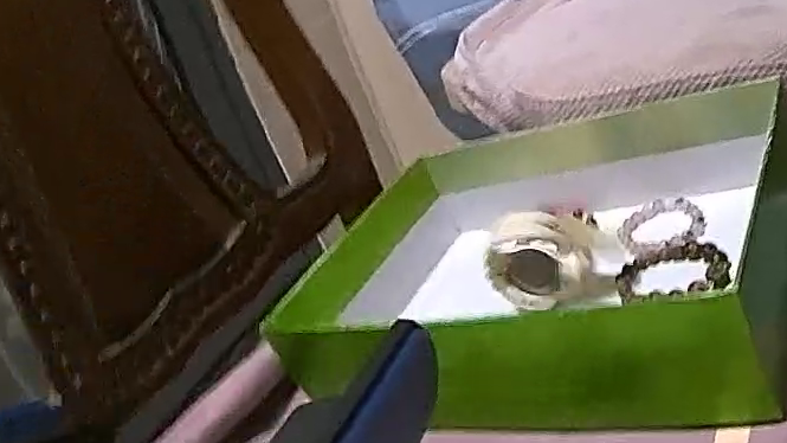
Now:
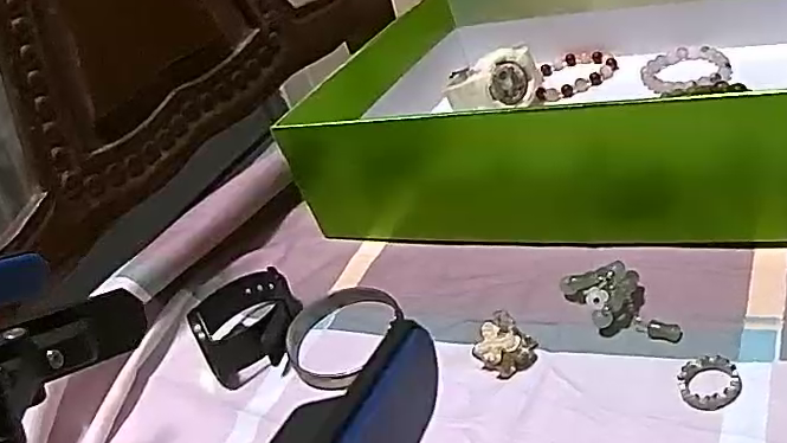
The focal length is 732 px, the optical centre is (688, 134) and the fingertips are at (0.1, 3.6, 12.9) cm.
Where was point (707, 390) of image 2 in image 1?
out of view
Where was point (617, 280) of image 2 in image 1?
out of view
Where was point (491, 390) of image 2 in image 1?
out of view
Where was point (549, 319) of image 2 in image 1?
out of view
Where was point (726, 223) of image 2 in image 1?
[689, 403]
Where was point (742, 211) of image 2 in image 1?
[705, 390]
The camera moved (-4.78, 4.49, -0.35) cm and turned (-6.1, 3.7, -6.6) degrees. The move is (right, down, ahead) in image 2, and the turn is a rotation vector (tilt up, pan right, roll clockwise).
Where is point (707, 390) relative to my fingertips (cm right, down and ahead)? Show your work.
In image 1: out of view, so can't triangulate
Depth ≈ 24.9 cm
Right of the camera ≈ 0.7 cm
Down from the camera ≈ 9.1 cm
Offset = (right, down, depth) − fingertips = (0.7, 9.1, 24.9) − (0.1, 3.6, 12.9) = (0.6, 5.5, 12.0) cm
Would closing now pinch that exact spot? no
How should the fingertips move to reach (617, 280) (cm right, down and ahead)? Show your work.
In image 1: out of view, so can't triangulate
Depth ≈ 28.7 cm
Right of the camera = (x − centre x) × depth ÷ focal length = (617 − 688) × 28.7 ÷ 732 = -2.8 cm
Down from the camera = (y − centre y) × depth ÷ focal length = (280 − 134) × 28.7 ÷ 732 = 5.7 cm
Offset = (right, down, depth) − fingertips = (-2.8, 5.7, 28.7) − (0.1, 3.6, 12.9) = (-2.9, 2.1, 15.8) cm
Would closing now pinch that exact spot? no
